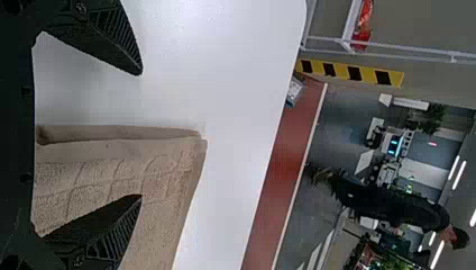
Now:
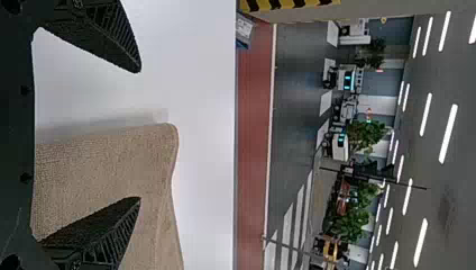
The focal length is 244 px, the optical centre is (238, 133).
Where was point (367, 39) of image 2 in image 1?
[424, 106]
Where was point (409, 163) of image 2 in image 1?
[449, 253]
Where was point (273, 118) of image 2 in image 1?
[303, 173]
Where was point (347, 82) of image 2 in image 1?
[392, 147]
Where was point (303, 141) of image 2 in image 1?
[331, 197]
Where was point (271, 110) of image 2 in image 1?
[302, 165]
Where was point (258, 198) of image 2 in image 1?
[268, 252]
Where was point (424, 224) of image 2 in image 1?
out of view
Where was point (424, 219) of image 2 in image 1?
out of view
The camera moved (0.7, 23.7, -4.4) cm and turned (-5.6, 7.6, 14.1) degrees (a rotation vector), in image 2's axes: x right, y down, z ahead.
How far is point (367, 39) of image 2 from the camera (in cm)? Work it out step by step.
In image 1: (424, 106)
Lens distortion: small
Without the rotation = (424, 106) rotated by (5.6, -7.6, -14.1) degrees = (367, 47)
Parallax in y = 47 - 39 = 8 px, too small to triangulate
Depth ≈ 768.4 cm
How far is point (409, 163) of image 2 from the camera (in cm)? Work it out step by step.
In image 1: (449, 253)
Lens distortion: small
Without the rotation = (449, 253) rotated by (5.6, -7.6, -14.1) degrees = (410, 171)
Parallax in y = 171 - 163 = 8 px, too small to triangulate
Depth ≈ 803.7 cm
